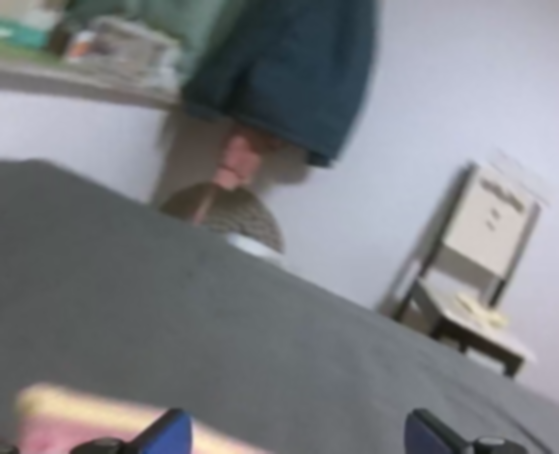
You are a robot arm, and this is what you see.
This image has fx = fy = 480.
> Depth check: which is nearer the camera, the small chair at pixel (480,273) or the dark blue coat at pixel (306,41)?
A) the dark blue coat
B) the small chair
A)
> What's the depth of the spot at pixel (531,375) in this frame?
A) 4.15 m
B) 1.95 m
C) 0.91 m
B)
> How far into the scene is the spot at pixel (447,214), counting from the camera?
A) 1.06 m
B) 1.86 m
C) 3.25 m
B)
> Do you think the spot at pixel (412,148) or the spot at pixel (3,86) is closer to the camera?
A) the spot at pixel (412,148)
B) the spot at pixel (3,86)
B)
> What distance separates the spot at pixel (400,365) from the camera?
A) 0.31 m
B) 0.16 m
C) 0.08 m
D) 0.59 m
D)
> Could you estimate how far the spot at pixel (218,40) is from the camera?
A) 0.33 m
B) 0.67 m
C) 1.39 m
C)
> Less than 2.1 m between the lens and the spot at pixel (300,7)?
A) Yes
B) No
A)
